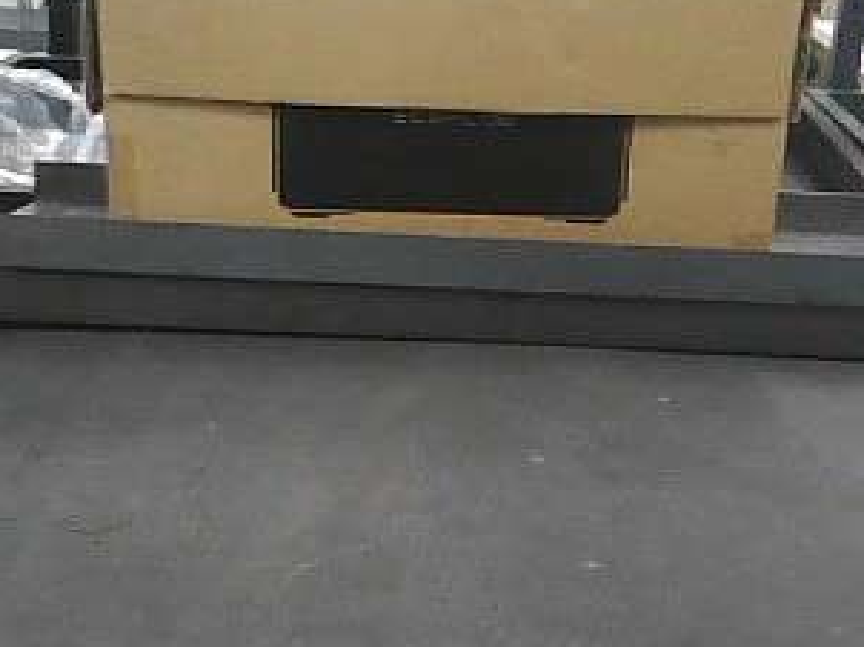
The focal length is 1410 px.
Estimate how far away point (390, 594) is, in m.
0.673
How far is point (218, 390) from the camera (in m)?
0.879
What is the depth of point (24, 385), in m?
0.881
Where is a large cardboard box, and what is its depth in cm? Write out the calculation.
Location: (341, 52)
Endpoints: (99, 39), (796, 71)
Size in pixels = sqrt((796 - 99)^2 + (71 - 39)^2) = 698 px
Physical size: about 45.0 cm
Depth = focal length * physical size / size in pixels = 1410 * 45.0 / 698 = 90.9 cm
